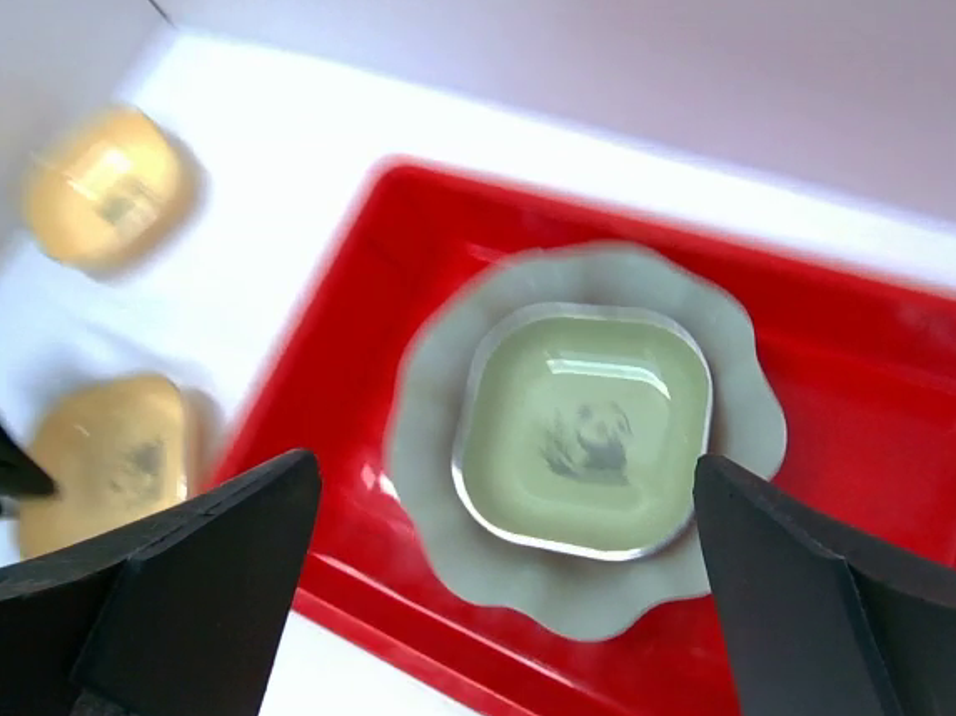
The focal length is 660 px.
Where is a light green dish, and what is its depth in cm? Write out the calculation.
Location: (586, 416)
Endpoints: (559, 551), (608, 308)
Size in the image = √((608 − 559)² + (551 − 308)²) = 248 px
Actual size ≈ 14.8 cm
Distance = focal length × actual size / size in the image = 660 × 14.8 / 248 = 39.4 cm
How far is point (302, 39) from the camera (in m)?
0.590
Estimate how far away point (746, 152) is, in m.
0.455
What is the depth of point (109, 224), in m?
0.596
